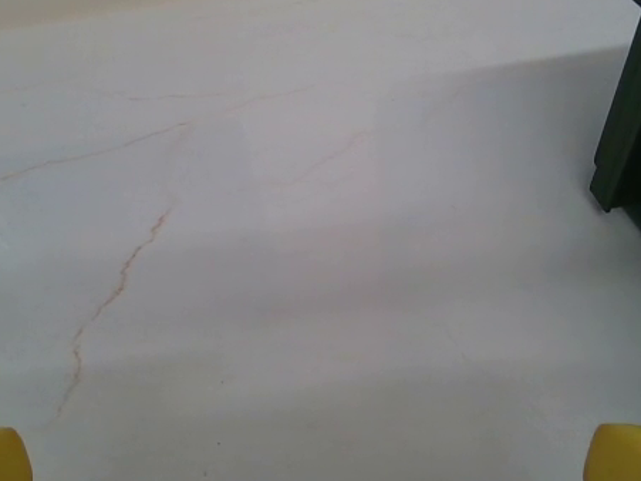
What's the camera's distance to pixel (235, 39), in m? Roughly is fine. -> Relative to the camera, pixel (235, 39) sits at a depth of 0.34 m.
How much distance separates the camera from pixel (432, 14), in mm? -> Seen from the camera, pixel (432, 14) lies at a depth of 332 mm.
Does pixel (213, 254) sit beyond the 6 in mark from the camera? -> Yes.
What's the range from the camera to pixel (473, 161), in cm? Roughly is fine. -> The z-distance from the camera to pixel (473, 161) is 24 cm.
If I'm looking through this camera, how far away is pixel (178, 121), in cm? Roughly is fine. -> Pixel (178, 121) is at a depth of 29 cm.
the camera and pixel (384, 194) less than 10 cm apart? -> No.
